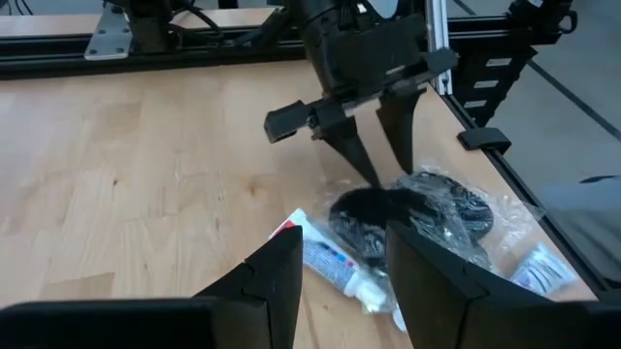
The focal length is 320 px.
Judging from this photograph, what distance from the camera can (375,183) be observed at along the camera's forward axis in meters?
0.289

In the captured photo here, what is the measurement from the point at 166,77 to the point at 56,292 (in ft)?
0.919

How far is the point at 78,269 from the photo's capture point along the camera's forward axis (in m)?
0.241

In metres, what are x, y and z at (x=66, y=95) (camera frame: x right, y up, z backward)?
(-0.295, 0.098, -0.372)

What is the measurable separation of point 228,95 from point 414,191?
25.0cm

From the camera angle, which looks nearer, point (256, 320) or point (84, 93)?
point (256, 320)

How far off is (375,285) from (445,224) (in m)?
0.084

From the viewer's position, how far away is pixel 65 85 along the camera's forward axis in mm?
384

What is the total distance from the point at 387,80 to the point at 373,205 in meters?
0.109

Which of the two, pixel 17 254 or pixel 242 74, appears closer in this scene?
pixel 17 254

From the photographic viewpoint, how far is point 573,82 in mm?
1871

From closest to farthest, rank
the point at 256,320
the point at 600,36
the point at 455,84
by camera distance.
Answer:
1. the point at 256,320
2. the point at 455,84
3. the point at 600,36

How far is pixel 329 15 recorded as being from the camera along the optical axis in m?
0.254

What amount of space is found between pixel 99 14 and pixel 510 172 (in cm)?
62.8

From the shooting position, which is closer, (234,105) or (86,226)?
(86,226)

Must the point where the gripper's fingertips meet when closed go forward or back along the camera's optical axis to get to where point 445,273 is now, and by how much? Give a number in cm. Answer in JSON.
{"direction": "back", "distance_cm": 4.1}

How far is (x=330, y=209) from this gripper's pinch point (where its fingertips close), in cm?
17.8

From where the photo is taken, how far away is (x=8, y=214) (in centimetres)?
26.7

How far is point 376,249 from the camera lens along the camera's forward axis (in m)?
0.254

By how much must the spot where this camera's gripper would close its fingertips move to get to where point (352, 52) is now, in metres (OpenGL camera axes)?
(0.019, 0.110, -0.119)

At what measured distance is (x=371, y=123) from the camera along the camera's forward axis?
0.372 meters

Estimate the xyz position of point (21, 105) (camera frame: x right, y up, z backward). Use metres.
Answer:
(-0.334, 0.083, -0.357)

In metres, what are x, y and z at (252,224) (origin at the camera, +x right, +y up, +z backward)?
(-0.053, -0.041, -0.276)

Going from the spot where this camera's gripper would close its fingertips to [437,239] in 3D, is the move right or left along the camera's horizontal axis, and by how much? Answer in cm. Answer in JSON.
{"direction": "right", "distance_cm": 9.1}

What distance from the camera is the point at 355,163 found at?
11.16 inches

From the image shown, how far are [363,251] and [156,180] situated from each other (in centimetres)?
20.4

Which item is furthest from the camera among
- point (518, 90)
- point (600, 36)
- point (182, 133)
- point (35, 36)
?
point (600, 36)
